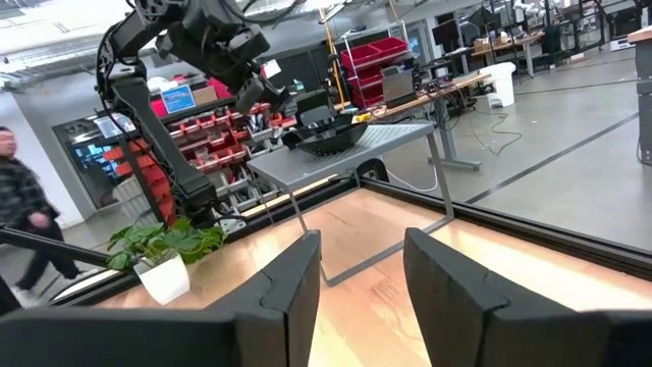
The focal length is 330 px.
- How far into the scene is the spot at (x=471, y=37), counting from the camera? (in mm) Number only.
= 4621
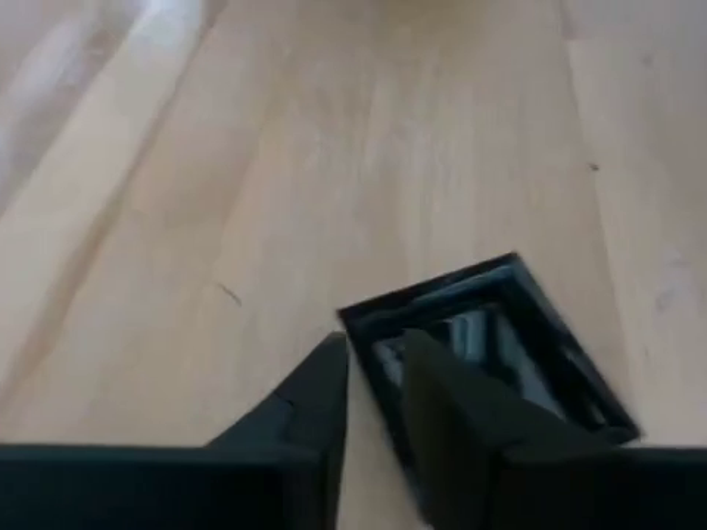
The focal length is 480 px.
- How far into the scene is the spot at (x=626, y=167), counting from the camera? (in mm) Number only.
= 207
